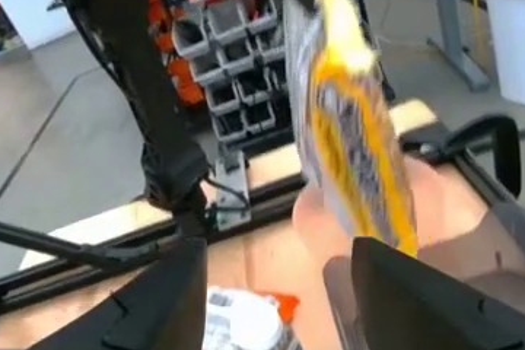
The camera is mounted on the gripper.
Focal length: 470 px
- From the wrist cam's point of view, where is the food packet at <341, 126> relative to the gripper's aim, horizontally and vertically?
- Depth aside, aligning with the food packet at <341, 126> needs a move of 3.1 cm right and 0.9 cm up.
- How much more forward travel do the fingers need to be level with the food packet at <341, 126>?
- Along the tool axis, the food packet at <341, 126> sits beyond the tool tip by 8.2 cm.
